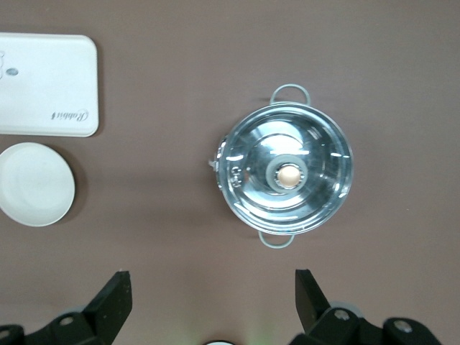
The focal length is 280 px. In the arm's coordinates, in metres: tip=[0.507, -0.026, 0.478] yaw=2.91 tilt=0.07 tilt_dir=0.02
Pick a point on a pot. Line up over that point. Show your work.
Pot: at (286, 175)
Where the gripper would land: (237, 181)
Offset right in the picture ~ 0.082 m
Offset up in the picture ~ 0.017 m
Picture right, in the arm's axes = (cos(yaw), sin(yaw)) = (cos(2.91), sin(2.91)) = (-0.973, 0.230)
Picture up, in the arm's axes = (-sin(yaw), cos(yaw)) = (-0.230, -0.973)
Move = offset right * picture right + offset up * picture up = 0.082 * (-0.973, 0.230) + 0.017 * (-0.230, -0.973) = (-0.084, 0.002) m
Goal = tip + move = (0.507, -0.026) + (-0.084, 0.002) = (0.423, -0.024) m
Distance to move = sqrt((-0.084)**2 + 0.002**2) = 0.084 m
Already lined up (within 0.02 m)? 0.084 >= 0.02, so no
